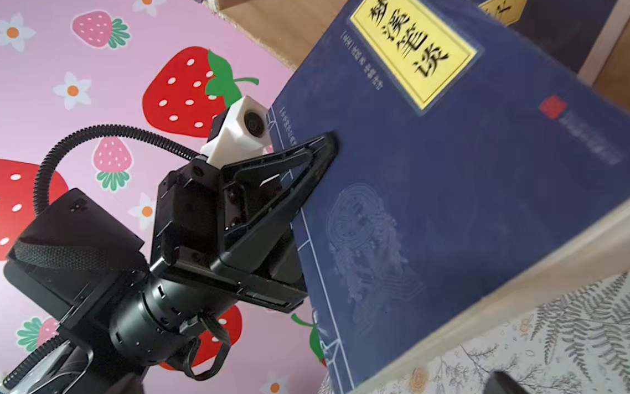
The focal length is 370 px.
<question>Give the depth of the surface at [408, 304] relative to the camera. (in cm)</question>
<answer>Around 13.9 centimetres.</answer>
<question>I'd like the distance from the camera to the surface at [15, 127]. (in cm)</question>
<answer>It's roughly 65.4 centimetres from the lens.</answer>
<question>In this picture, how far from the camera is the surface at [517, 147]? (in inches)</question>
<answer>4.9 inches, roughly.</answer>
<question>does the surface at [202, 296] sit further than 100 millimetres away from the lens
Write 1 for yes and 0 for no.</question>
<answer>1</answer>
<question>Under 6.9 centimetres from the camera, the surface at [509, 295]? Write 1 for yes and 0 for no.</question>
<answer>0</answer>
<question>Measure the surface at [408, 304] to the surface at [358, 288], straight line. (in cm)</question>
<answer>Approximately 2.6 centimetres.</answer>
